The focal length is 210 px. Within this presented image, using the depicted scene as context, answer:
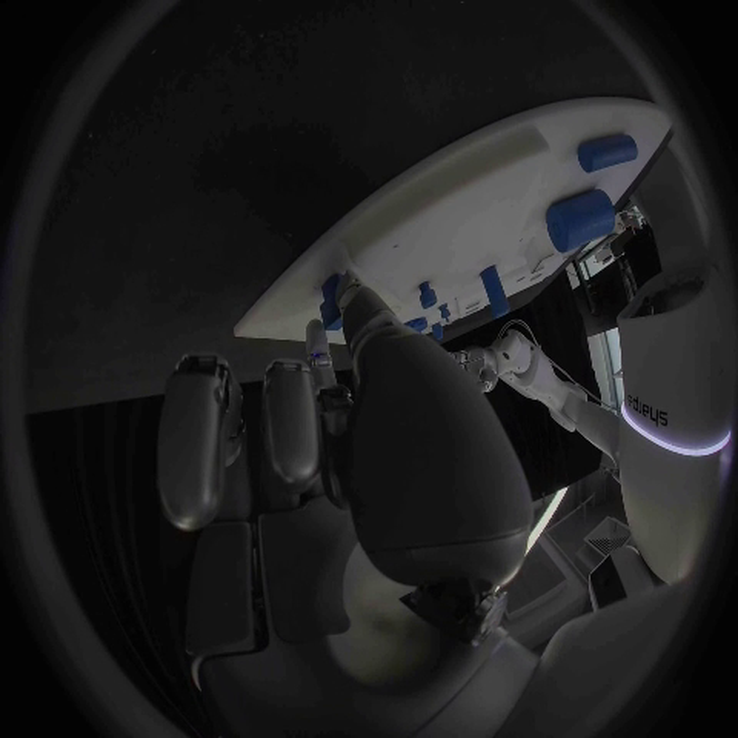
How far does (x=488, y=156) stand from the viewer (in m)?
0.065

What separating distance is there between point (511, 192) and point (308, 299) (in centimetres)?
14.4

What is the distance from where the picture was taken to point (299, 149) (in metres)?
0.060

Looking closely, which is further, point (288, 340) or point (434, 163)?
point (288, 340)

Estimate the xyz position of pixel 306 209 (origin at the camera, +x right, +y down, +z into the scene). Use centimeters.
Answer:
(-2.8, -6.1, 8.8)

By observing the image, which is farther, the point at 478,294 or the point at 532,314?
the point at 532,314

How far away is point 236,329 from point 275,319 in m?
0.036

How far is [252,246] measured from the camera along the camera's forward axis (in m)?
0.093

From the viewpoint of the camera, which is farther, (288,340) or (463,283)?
(288,340)

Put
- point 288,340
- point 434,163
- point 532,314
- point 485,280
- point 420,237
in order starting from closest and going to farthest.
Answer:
point 434,163, point 420,237, point 485,280, point 288,340, point 532,314

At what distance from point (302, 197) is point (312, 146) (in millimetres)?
22

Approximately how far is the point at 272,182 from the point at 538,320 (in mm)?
1610

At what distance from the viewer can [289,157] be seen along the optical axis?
61 millimetres

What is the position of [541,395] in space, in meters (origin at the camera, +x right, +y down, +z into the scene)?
(0.489, 0.065, 0.445)

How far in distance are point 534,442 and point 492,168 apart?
5.016 ft

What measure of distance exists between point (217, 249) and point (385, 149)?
89mm

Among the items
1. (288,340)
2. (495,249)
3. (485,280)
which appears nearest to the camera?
(495,249)

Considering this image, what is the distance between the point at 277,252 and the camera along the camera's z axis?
0.105m

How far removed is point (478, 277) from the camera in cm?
17.7

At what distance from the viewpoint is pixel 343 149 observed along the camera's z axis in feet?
0.216

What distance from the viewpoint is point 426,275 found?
14.4cm

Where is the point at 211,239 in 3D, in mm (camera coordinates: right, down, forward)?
(-74, -49, 76)

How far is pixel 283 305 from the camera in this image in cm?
14.4
